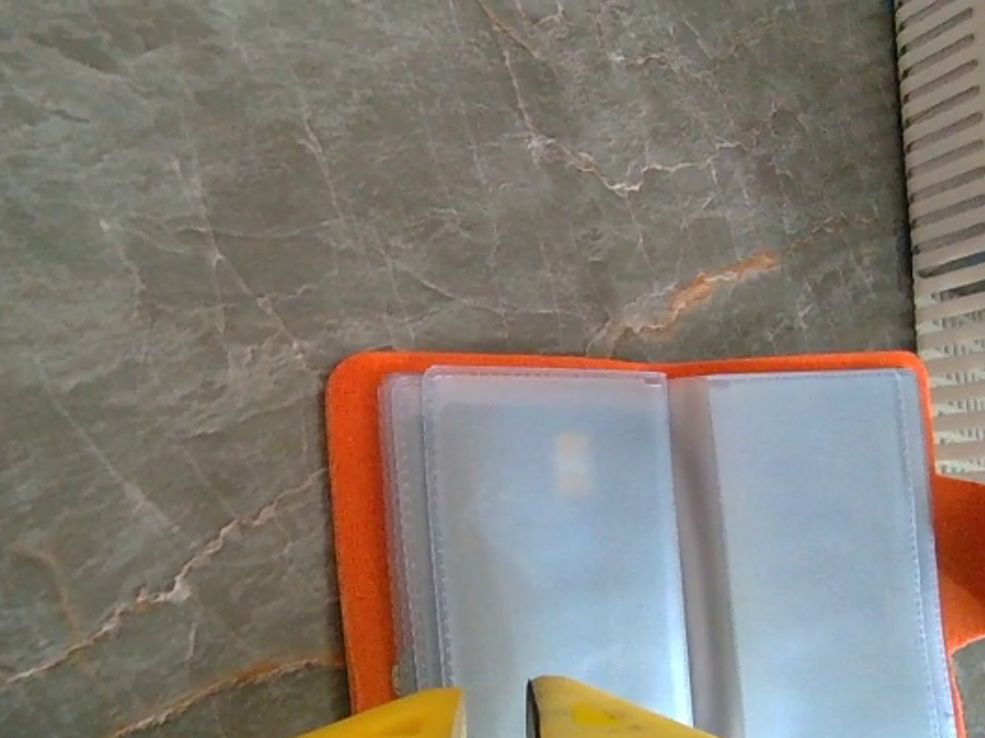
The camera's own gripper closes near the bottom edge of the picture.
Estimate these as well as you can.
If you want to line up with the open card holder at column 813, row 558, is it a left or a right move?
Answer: Right.
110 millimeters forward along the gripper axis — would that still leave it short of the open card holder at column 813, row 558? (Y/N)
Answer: N.
